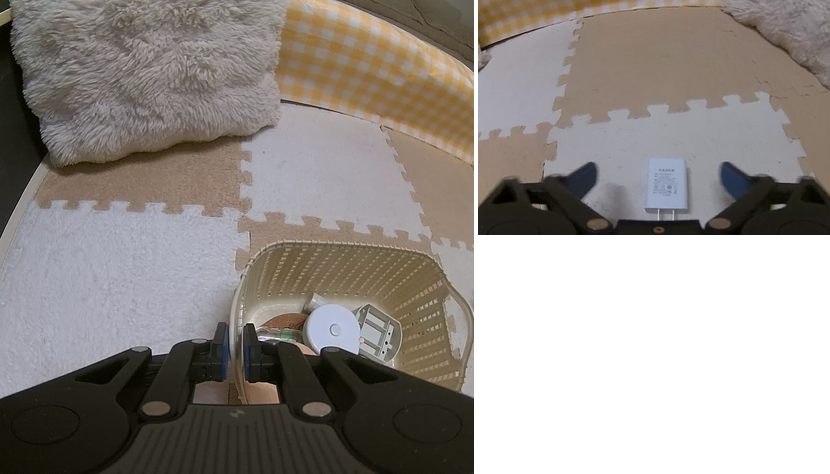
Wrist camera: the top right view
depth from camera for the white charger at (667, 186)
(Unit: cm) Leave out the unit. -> 16.8
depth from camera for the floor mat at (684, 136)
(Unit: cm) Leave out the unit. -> 22.4
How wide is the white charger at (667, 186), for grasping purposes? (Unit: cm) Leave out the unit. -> 3.4
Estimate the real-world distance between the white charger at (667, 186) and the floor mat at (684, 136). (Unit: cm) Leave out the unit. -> 6.9
